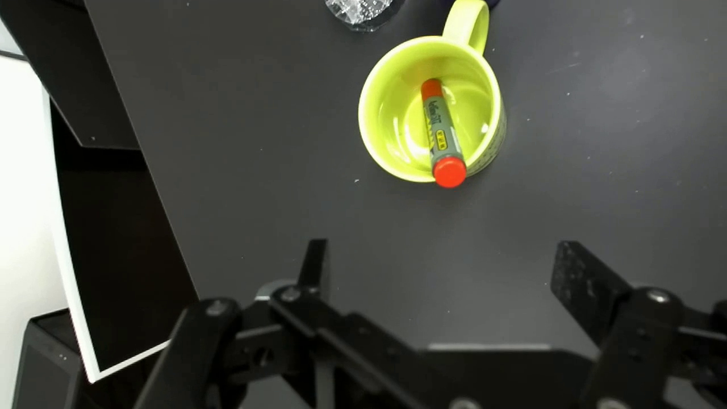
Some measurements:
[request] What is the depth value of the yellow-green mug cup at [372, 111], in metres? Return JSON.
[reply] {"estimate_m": 0.276}
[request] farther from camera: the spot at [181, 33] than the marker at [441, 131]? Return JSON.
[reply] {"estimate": true}
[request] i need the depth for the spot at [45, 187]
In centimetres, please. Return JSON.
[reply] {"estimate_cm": 88.2}
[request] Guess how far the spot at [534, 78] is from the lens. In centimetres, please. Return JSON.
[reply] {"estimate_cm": 31.8}
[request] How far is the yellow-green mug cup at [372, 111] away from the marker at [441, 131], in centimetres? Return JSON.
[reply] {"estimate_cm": 5.1}
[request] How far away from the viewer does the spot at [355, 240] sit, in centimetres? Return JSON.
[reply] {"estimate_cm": 38.5}
